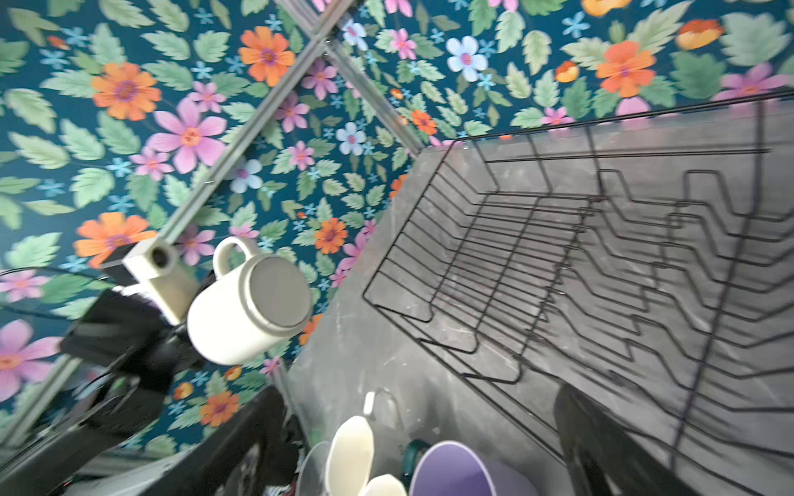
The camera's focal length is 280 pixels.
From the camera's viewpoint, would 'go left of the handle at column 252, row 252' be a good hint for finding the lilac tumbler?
no

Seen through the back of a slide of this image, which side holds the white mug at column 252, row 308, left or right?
right

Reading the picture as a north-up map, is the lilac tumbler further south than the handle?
yes

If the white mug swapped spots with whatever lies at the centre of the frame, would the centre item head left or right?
left

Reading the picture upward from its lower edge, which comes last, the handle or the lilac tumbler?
the handle

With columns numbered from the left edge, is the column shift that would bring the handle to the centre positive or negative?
positive

